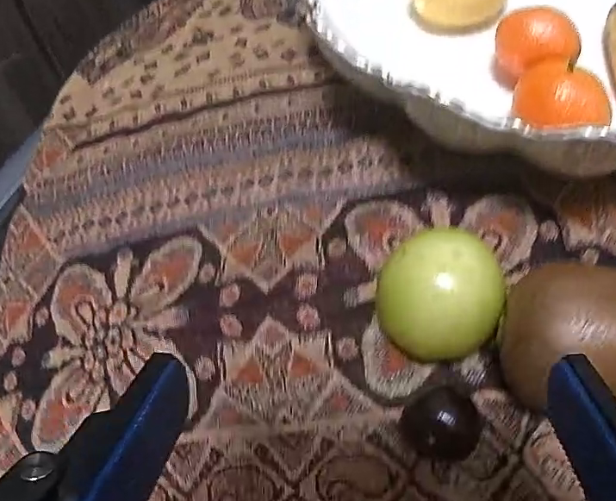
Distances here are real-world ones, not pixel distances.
For the log: distance between point <145, 40> and point <482, 99>? Tell me briefly. -> I'd say 9.1 inches.
What distance is there between point <468, 239> and point <98, 345>? Tell me briefly. -> Estimated: 6.3 inches.
For this image, determine the depth of point <468, 239>. Tell me briefly. -> Its depth is about 6.9 inches.
Point <130, 431> is how far from point <359, 219>? Tell me briefly. -> Estimated: 6.4 inches.
